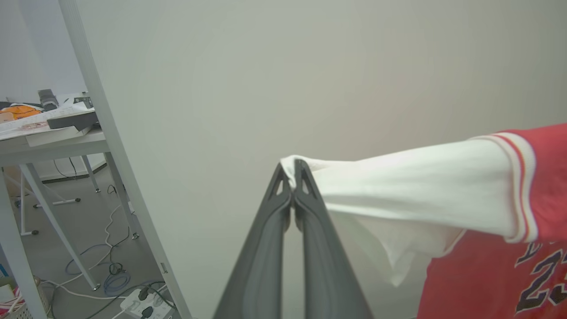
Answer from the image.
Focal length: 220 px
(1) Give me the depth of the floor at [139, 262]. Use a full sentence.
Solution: From where the picture was taken, the floor at [139, 262] is about 1123 mm away.
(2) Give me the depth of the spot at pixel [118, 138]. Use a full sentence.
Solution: From where the picture was taken, the spot at pixel [118, 138] is about 370 mm away.
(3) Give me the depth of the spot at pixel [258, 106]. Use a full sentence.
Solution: From where the picture was taken, the spot at pixel [258, 106] is about 374 mm away.
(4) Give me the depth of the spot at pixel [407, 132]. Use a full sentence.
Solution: From where the picture was taken, the spot at pixel [407, 132] is about 416 mm away.
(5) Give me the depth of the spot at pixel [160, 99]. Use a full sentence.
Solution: From where the picture was taken, the spot at pixel [160, 99] is about 355 mm away.
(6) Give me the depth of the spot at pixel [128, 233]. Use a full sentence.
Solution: From where the picture was taken, the spot at pixel [128, 233] is about 1370 mm away.
